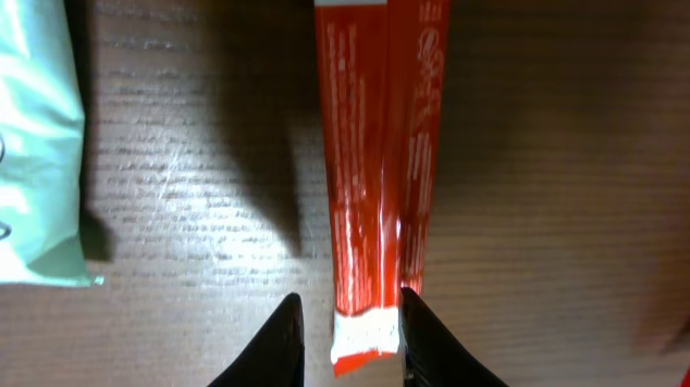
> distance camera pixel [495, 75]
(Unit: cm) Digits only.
8.9
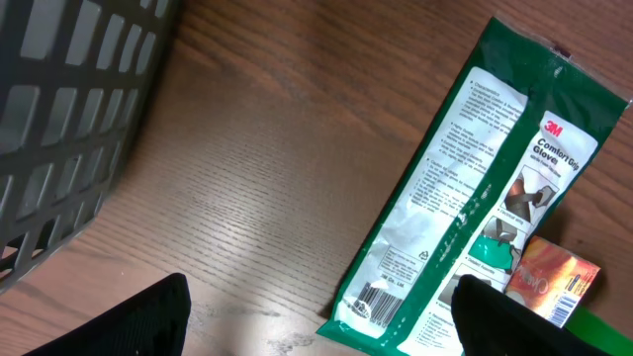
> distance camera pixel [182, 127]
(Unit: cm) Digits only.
25.5
